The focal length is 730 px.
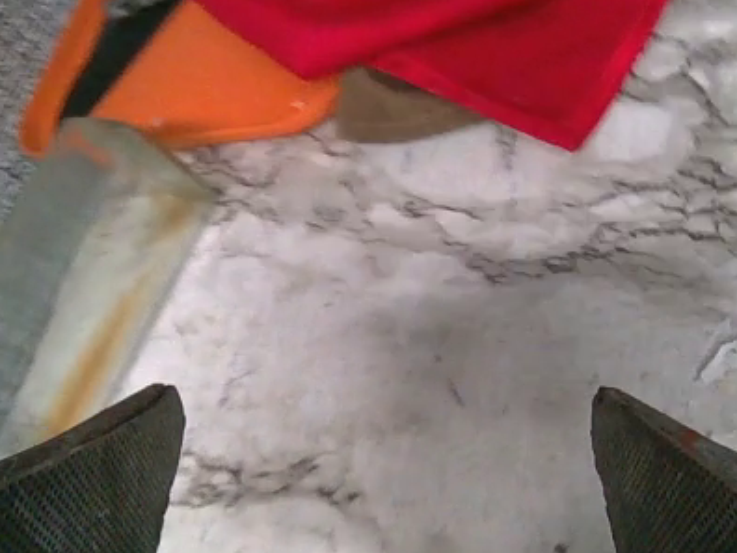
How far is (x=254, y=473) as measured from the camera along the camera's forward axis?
23.9cm

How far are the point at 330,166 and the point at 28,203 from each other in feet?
0.40

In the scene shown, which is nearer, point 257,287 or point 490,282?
point 490,282

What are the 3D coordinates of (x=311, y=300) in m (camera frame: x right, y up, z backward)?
(-0.020, -0.009, -0.261)

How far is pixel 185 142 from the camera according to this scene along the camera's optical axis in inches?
13.18

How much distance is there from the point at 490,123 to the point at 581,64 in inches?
1.42

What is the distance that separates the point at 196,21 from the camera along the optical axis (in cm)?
37.6

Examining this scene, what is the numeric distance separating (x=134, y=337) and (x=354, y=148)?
0.377 ft

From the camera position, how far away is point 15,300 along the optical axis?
12.09 inches

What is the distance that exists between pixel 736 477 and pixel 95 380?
0.839 feet

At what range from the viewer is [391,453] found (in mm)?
218

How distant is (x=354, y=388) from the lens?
0.23 metres

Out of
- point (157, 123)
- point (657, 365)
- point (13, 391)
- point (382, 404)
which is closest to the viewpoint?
point (657, 365)

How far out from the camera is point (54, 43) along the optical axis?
419mm

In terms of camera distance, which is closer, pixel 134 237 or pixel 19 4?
pixel 134 237

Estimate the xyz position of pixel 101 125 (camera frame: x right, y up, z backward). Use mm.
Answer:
(-102, 58, -285)

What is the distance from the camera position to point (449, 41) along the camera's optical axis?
246 millimetres

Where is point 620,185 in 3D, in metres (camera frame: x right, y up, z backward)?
(0.077, 0.028, -0.221)

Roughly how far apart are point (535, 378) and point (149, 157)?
17.6 cm

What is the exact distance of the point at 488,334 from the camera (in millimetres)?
220

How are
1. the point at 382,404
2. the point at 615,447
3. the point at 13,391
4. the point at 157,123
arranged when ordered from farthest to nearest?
the point at 157,123, the point at 13,391, the point at 382,404, the point at 615,447

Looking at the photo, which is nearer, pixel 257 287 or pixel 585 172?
pixel 585 172

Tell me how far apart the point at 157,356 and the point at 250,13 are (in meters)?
0.13
